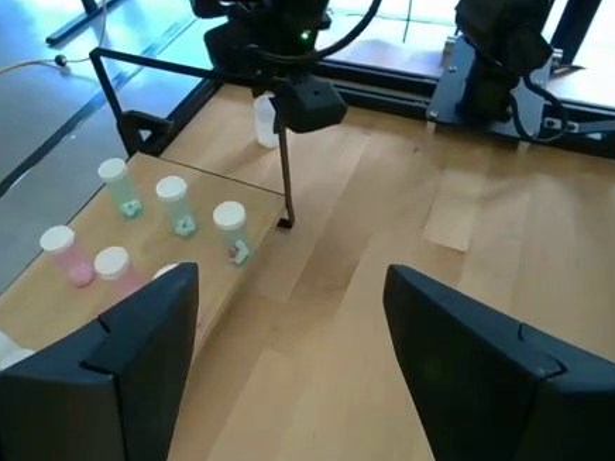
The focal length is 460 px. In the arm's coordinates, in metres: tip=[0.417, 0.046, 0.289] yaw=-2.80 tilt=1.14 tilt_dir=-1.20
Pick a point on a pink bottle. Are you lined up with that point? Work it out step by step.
Pink bottle: at (57, 240)
Spot straight below the gripper: below the image
Offset right in the image ≈ -0.185 m
Offset up in the image ≈ 0.189 m
Image right, in the arm's axes = (cos(yaw), sin(yaw)) = (cos(-2.80), sin(-2.80)) = (-0.942, -0.335)
Image up, in the arm's axes = (-sin(yaw), cos(yaw)) = (0.335, -0.942)
Move = offset right · image right + offset up · image up = -0.185 · (-0.942, -0.335) + 0.189 · (0.335, -0.942) = (0.238, -0.116) m
Target = tip + move = (0.417, 0.046) + (0.238, -0.116) = (0.655, -0.070) m
Distance to move = √(0.238² + (-0.116)²) = 0.265 m
Lined up (within 0.02 m)? 0.265 ≥ 0.02, so no
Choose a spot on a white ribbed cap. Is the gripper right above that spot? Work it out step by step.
White ribbed cap: at (113, 261)
Spot straight below the gripper: below the image
Offset right in the image ≈ -0.131 m
Offset up in the image ≈ 0.162 m
Image right, in the arm's axes = (cos(yaw), sin(yaw)) = (cos(-2.80), sin(-2.80)) = (-0.942, -0.335)
Image up, in the arm's axes = (-sin(yaw), cos(yaw)) = (0.335, -0.942)
Move = offset right · image right + offset up · image up = -0.131 · (-0.942, -0.335) + 0.162 · (0.335, -0.942) = (0.178, -0.109) m
Target = tip + move = (0.417, 0.046) + (0.178, -0.109) = (0.595, -0.063) m
Distance to move = √(0.178² + (-0.109)²) = 0.209 m
Lined up (within 0.02 m)? 0.209 ≥ 0.02, so no
